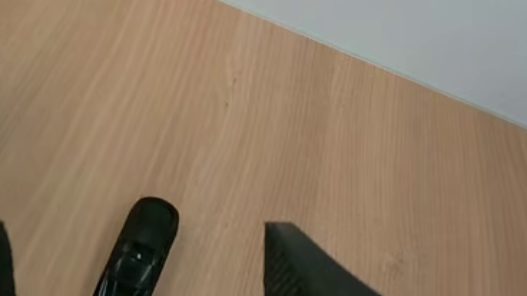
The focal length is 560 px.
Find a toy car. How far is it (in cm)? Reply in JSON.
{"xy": [136, 268], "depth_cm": 27.8}
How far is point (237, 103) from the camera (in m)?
0.384
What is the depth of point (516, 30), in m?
0.397
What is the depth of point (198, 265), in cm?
30.8
